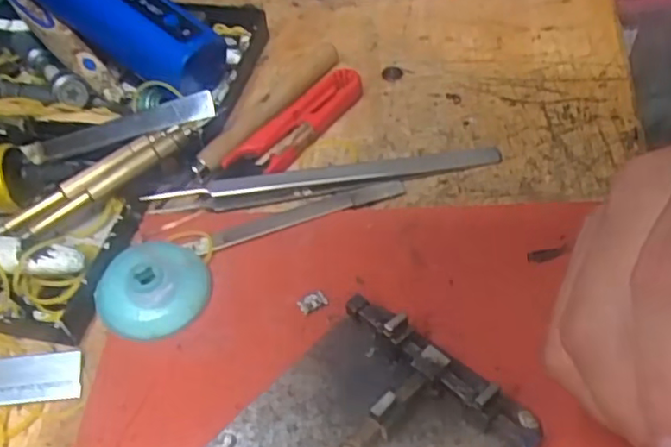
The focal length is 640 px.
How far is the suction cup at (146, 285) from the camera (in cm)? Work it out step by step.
Opposite edges: (94, 291), (212, 291)
Real size ≈ 4.6 cm
Size in the image = 212 - 94 = 118 px
Depth = focal length · real size / size in the image = 640 · 4.6 / 118 = 24.9 cm
